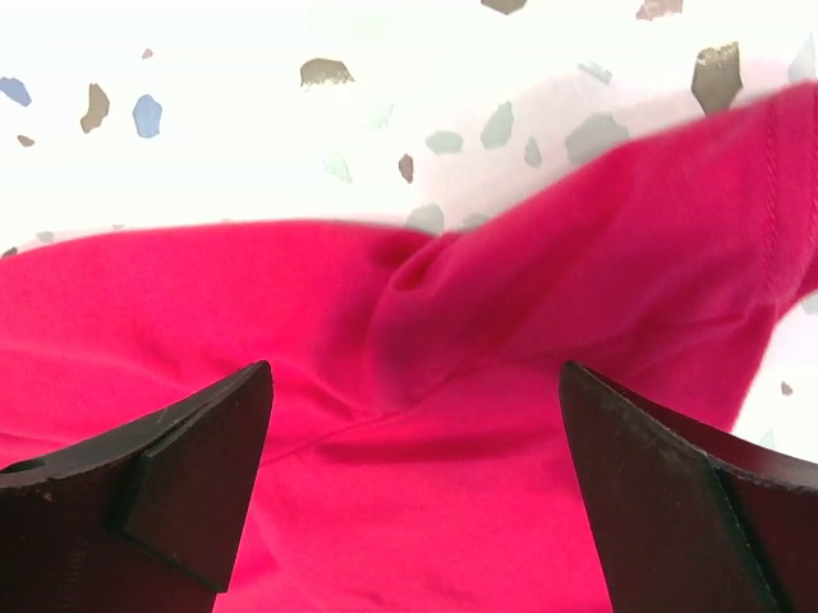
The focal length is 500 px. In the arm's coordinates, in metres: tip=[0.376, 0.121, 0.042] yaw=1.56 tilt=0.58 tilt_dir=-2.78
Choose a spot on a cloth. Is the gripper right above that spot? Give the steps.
Cloth: pixel (416, 488)
Spot straight below the gripper: (430, 346)
Offset right in the image ≈ -0.004 m
Offset up in the image ≈ -0.058 m
Image right, in the arm's axes = (cos(yaw), sin(yaw)) = (cos(1.56), sin(1.56)) = (0.011, 1.000)
Image up, in the arm's axes = (-sin(yaw), cos(yaw)) = (-1.000, 0.011)
Move = offset right × image right + offset up × image up = -0.004 × (0.011, 1.000) + (-0.058) × (-1.000, 0.011) = (0.058, -0.005) m
Goal = tip + move = (0.376, 0.121) + (0.058, -0.005) = (0.434, 0.116) m
Length of the move = √(0.058² + (-0.005)²) = 0.058 m
Lined up (within 0.02 m)? 0.058 ≥ 0.02, so no
